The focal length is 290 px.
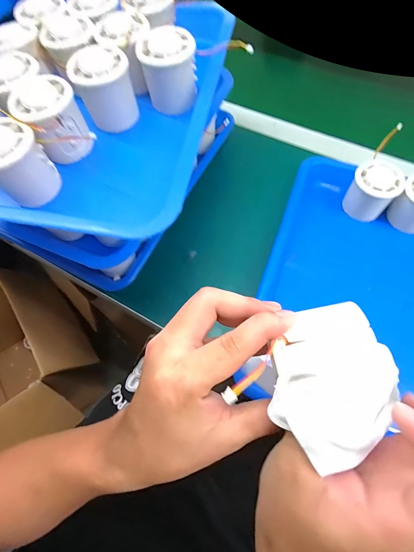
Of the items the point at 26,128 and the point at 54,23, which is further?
the point at 54,23

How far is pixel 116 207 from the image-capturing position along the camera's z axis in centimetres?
33.2

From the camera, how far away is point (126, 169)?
33.0 centimetres

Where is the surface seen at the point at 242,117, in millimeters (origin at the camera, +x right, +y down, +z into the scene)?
(55, -249, 454)

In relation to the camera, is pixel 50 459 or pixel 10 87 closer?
pixel 50 459

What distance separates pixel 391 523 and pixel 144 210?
1.092 feet

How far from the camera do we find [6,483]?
0.24 m

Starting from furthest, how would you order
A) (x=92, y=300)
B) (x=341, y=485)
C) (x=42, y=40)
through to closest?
(x=92, y=300), (x=42, y=40), (x=341, y=485)

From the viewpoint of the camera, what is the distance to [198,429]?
0.16 meters

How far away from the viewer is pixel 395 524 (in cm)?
13.1

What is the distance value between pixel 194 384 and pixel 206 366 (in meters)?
0.01

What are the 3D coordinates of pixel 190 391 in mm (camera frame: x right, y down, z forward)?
(-9, 62, 156)

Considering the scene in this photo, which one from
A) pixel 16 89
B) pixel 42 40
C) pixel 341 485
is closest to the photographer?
pixel 341 485

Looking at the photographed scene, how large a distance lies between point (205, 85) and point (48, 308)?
844mm

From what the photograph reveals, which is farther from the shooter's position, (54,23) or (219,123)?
(219,123)

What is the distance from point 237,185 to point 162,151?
140mm

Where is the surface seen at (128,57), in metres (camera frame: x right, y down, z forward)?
(-0.078, -0.219, 0.290)

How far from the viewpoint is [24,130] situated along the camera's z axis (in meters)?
0.24

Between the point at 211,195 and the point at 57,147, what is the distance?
20.7cm

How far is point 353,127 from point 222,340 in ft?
3.59

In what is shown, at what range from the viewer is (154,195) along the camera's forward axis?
1.165 feet

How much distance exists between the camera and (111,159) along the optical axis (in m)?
0.32

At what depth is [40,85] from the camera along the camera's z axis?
0.897 feet
